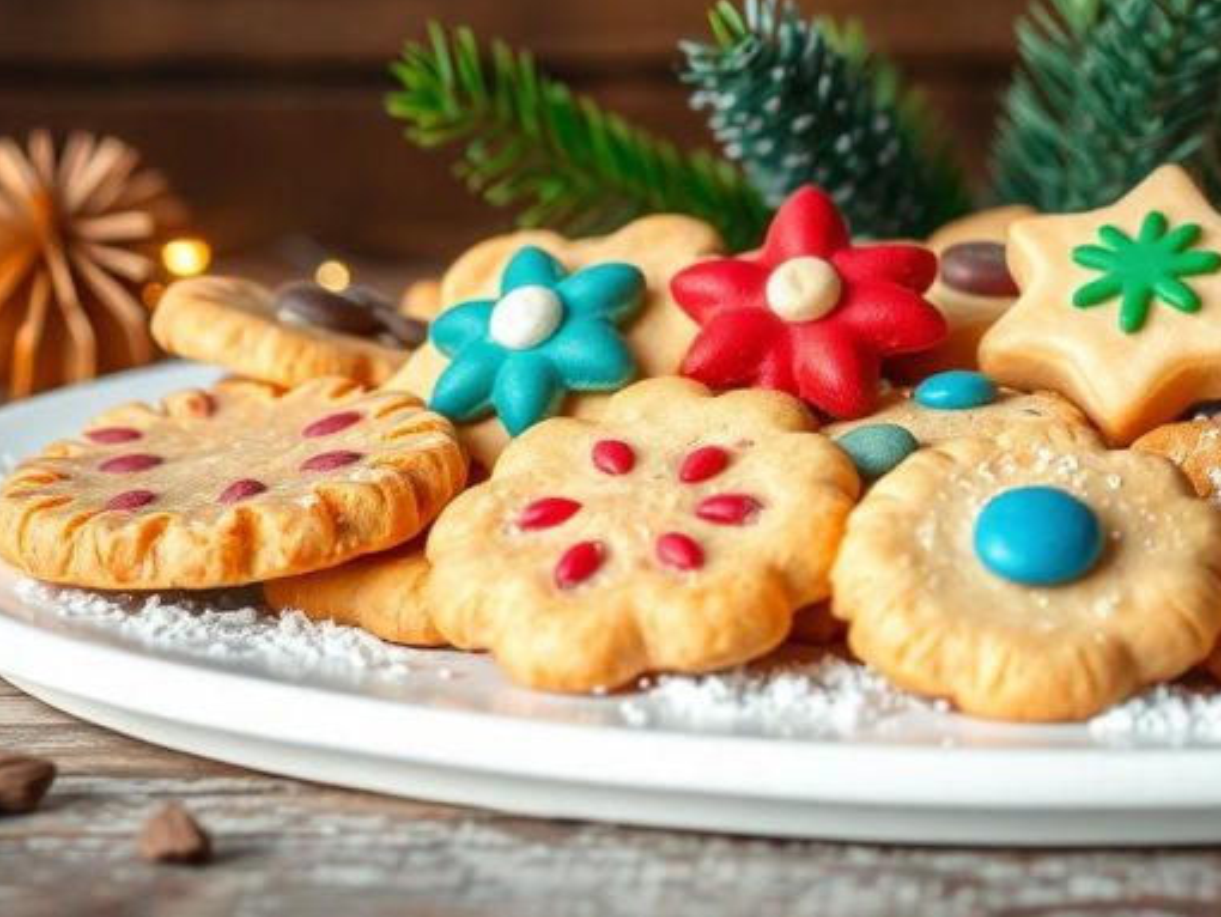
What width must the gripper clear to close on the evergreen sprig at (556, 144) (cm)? 2.4 centimetres.
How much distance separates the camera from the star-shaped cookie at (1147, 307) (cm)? 52.8 centimetres.
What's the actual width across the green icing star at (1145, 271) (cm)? 2.3 centimetres.
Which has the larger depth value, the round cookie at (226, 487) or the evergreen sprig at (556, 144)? The evergreen sprig.
